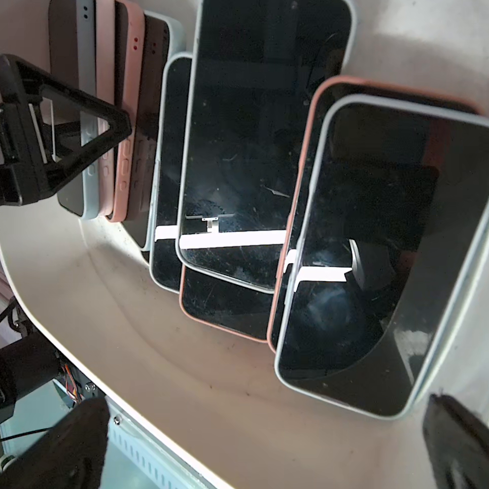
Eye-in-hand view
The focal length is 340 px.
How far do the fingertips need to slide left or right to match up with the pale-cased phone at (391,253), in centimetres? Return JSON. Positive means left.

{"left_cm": -5.9}

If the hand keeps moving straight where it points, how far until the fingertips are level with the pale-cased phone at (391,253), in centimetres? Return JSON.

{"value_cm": 7.5}

